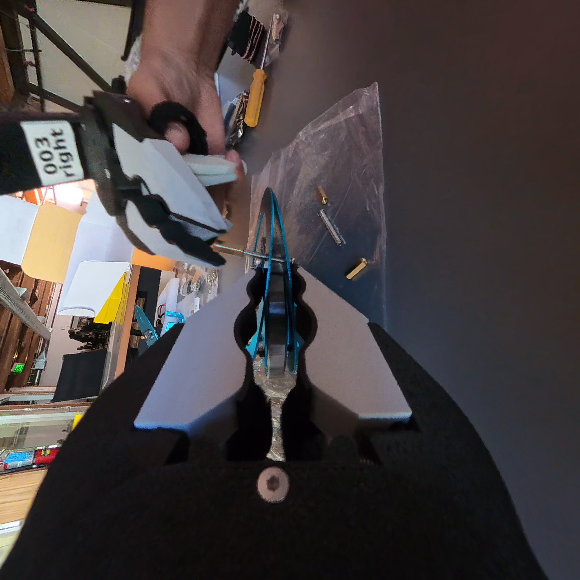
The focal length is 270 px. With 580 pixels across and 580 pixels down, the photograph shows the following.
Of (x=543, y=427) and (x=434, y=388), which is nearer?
(x=434, y=388)

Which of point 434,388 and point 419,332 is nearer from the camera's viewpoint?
point 434,388

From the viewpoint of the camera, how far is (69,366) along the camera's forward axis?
1934 mm

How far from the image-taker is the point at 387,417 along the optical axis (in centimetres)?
6.6

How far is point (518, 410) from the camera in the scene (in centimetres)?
10.5

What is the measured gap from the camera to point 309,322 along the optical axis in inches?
3.93

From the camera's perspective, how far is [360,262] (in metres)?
0.174

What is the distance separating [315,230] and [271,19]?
0.362m

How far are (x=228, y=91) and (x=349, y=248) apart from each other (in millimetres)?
476

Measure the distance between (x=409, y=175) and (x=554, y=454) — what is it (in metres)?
0.142

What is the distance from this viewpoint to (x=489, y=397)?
0.113 metres

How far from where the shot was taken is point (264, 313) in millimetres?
129

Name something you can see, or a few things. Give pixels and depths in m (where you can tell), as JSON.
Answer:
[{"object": "clear plastic bag", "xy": [323, 169]}, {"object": "long screw", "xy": [330, 226], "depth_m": 0.203}, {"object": "orange-handled screwdriver", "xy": [253, 103], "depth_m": 0.350}, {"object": "blue round metal wheel assembly", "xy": [276, 225], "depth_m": 0.150}, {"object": "brass standoff", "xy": [233, 250], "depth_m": 0.145}]

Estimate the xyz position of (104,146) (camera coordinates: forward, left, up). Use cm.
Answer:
(17.3, 12.0, 9.3)

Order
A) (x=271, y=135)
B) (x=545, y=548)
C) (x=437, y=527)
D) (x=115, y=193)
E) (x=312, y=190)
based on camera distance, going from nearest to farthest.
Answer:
(x=437, y=527)
(x=545, y=548)
(x=115, y=193)
(x=312, y=190)
(x=271, y=135)

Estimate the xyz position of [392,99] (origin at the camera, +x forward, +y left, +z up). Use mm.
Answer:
(184, -67, 126)

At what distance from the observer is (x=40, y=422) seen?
4462 millimetres

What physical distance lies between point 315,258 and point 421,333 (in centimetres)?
10.0
